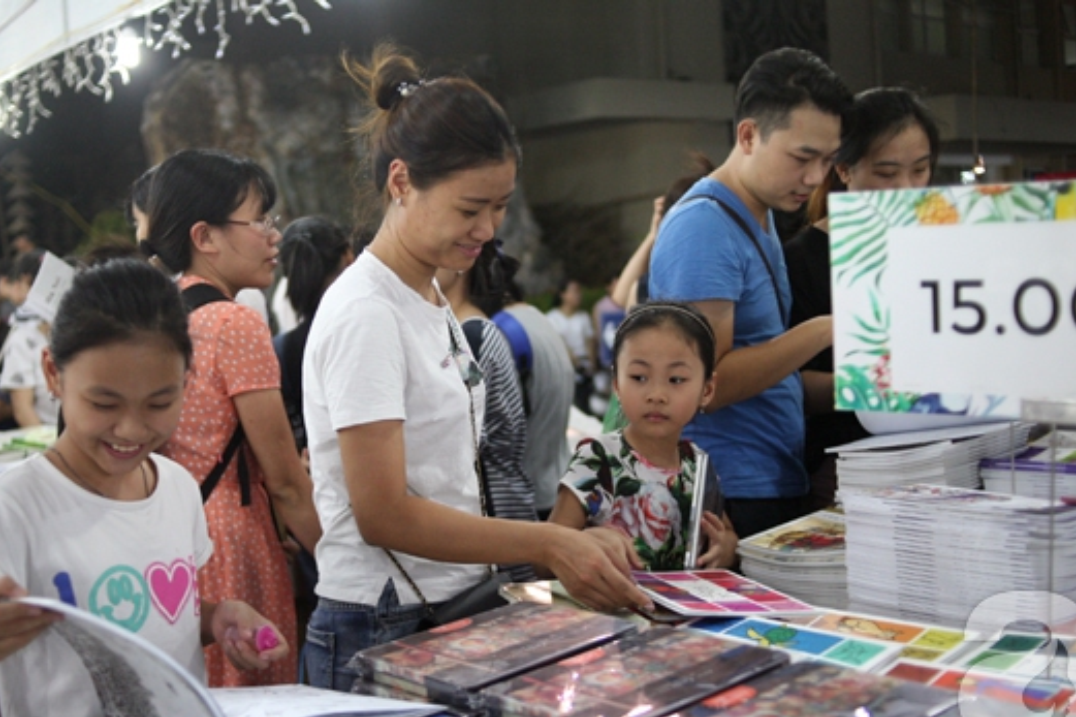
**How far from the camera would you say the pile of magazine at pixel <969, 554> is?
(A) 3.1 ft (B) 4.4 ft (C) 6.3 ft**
C

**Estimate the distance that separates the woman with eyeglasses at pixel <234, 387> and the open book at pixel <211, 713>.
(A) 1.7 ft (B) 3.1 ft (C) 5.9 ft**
B

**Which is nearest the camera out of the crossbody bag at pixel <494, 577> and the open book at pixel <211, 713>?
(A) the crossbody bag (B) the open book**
B

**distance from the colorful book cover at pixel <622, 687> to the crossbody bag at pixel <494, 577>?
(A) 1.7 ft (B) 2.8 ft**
A

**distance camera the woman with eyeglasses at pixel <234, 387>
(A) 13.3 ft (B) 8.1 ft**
B

